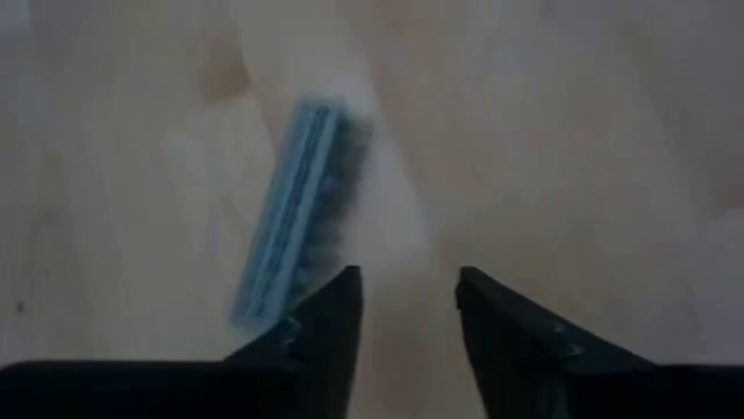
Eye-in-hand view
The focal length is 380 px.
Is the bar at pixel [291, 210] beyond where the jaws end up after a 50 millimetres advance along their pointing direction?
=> No.
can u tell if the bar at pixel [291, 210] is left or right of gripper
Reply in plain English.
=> I'm going with left.
